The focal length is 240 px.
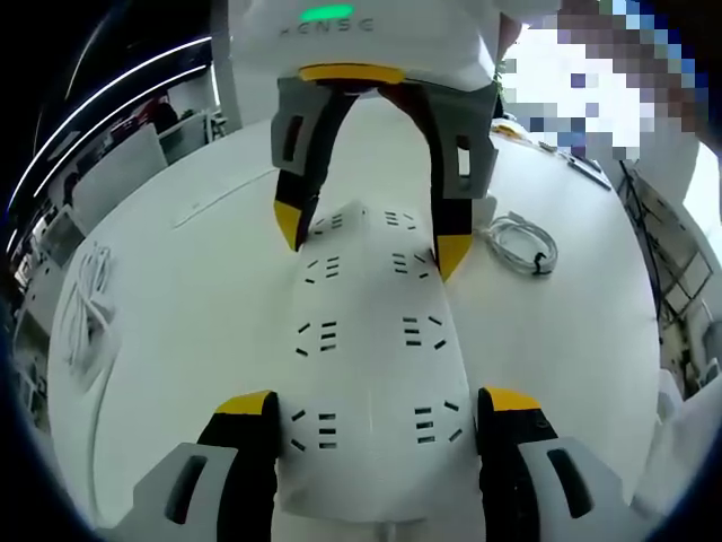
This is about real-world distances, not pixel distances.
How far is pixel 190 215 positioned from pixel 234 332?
0.23 metres

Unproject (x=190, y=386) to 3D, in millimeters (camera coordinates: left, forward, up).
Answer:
(121, 114, -70)

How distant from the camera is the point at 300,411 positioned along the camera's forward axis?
0.09 meters

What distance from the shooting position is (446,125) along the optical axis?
8.6 cm

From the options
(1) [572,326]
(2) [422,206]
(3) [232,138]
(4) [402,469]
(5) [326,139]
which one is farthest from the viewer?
(3) [232,138]

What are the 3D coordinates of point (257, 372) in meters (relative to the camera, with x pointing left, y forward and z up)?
(0.068, 0.125, -0.054)

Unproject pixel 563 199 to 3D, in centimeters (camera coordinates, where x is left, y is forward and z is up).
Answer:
(-30.4, 27.0, 13.1)

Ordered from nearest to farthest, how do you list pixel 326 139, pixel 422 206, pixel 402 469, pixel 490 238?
1. pixel 402 469
2. pixel 326 139
3. pixel 490 238
4. pixel 422 206

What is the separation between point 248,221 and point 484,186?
225mm

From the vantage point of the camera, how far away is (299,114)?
0.09m

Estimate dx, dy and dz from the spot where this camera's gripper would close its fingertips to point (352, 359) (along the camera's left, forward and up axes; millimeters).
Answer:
(6, -23, 16)

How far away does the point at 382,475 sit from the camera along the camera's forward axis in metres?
0.07

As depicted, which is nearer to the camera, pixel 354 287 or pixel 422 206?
pixel 354 287

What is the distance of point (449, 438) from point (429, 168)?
31.5 centimetres

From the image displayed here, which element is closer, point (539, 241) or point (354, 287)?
point (354, 287)

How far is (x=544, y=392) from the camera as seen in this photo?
0.354 ft

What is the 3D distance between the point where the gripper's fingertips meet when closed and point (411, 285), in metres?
0.06

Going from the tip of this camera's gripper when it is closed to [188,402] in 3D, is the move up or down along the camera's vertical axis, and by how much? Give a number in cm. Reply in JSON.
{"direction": "down", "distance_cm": 2.8}

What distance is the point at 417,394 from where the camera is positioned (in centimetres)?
9.1

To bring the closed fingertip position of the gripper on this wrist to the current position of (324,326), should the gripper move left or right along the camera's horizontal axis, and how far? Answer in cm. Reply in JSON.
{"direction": "left", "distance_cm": 2.0}

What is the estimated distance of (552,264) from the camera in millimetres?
165

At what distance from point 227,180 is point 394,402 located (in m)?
0.40

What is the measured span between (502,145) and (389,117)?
31.6cm

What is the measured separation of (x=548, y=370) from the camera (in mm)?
116

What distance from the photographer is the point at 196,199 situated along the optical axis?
0.28 m

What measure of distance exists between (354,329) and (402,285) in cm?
3.7

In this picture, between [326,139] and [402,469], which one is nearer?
[402,469]
